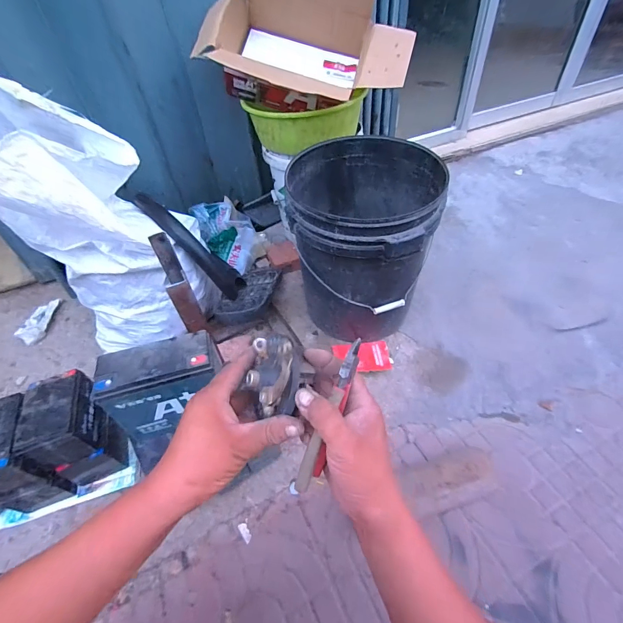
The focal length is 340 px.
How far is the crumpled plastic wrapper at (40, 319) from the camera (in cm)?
101.2
